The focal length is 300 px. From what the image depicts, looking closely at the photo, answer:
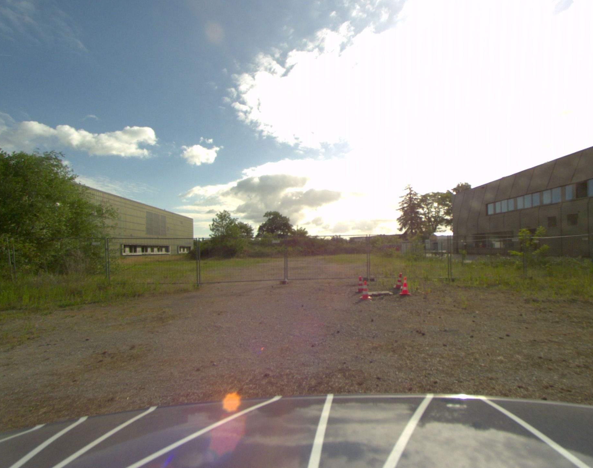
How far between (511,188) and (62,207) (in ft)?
137

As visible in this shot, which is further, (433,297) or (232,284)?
(232,284)

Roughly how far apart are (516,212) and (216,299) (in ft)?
122

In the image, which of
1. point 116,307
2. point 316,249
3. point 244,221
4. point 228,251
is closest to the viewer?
point 116,307

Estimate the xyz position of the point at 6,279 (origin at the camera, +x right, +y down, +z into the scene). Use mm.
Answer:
(-11025, 1804, 12803)

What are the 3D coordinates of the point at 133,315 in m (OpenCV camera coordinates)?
(-4.12, 2.12, 8.10)

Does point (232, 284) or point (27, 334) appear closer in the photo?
point (27, 334)

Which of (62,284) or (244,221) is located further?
(244,221)

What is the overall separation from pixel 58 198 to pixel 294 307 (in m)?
13.7

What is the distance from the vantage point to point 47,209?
14710 mm

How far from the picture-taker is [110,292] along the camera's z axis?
439 inches

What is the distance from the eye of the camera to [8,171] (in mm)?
15999

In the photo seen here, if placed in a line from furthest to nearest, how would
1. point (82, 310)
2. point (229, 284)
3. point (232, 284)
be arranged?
point (232, 284) > point (229, 284) > point (82, 310)

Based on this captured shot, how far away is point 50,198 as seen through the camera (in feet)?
55.3

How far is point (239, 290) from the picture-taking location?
38.6ft

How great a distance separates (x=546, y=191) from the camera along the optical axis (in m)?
28.9

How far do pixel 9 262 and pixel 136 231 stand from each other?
43.1 metres

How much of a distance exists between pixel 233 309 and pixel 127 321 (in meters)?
2.42

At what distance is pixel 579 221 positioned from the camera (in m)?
24.7

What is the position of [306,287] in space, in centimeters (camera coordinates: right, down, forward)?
(48, 216, 1165)

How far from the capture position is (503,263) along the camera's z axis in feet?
55.5

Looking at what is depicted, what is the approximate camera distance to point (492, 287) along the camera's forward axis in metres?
9.86

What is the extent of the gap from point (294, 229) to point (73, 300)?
69.1 meters
